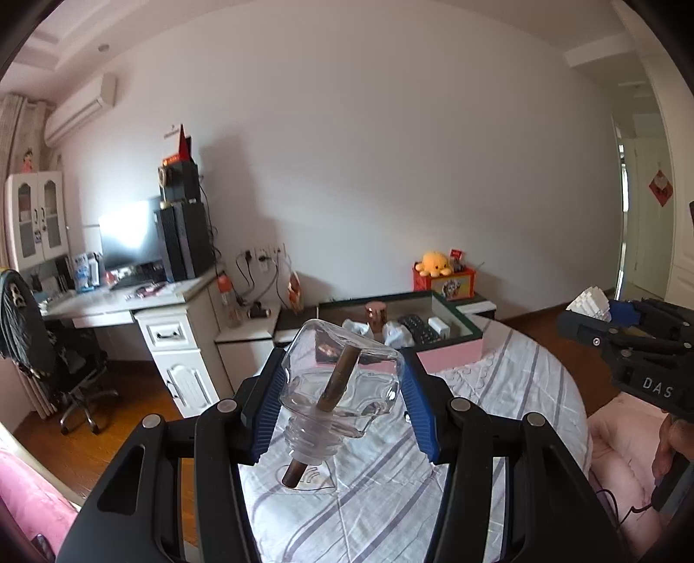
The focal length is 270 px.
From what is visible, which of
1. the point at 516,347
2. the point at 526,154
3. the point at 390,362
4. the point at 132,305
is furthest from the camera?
the point at 526,154

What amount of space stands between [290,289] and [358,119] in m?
1.025

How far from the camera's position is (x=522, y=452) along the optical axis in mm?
49

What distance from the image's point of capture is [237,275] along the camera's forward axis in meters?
1.457

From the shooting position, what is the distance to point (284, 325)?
52.41 inches

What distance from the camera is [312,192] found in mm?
1388

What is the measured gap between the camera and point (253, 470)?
251 millimetres

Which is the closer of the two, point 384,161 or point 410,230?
point 384,161

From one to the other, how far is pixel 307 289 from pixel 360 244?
39.8 centimetres

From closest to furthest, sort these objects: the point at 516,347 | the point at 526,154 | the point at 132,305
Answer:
the point at 516,347 < the point at 132,305 < the point at 526,154

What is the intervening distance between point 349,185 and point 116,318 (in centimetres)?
138.9

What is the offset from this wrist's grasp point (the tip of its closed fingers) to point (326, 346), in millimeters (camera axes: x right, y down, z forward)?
(-6, -6, -9)

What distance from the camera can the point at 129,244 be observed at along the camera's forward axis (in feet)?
3.977

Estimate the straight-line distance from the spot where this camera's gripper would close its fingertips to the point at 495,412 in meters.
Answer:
0.304

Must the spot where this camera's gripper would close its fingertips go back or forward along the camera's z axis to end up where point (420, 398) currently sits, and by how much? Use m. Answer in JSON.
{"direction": "back", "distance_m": 0.053}

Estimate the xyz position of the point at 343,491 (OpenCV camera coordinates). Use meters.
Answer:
(0.003, 0.219, 0.222)

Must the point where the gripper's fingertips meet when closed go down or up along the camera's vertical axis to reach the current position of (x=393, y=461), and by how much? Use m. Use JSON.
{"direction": "down", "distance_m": 0.168}

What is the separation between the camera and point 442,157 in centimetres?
138.8

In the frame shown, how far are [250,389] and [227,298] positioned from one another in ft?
4.095

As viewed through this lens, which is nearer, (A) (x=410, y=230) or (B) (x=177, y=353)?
(B) (x=177, y=353)

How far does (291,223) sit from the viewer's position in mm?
1426

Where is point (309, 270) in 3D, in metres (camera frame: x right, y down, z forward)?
(-0.174, -0.082, 1.509)

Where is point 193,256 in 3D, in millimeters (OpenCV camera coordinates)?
(-695, -138, 1121)

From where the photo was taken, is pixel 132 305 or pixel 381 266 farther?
pixel 381 266

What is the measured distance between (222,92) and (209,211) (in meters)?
0.742

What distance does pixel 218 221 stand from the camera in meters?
1.375

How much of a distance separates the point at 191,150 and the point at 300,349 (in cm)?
146.2
